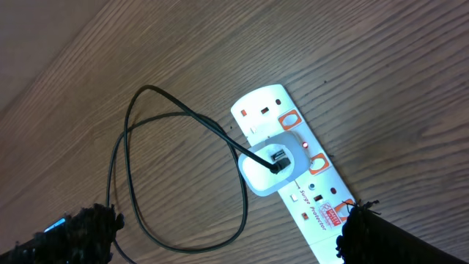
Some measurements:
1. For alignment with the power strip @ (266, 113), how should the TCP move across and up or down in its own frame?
right: 0.036m / down: 0.020m
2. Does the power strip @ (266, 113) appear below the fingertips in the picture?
no
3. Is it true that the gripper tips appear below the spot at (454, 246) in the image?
no
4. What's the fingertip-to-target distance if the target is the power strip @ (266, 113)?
0.181m
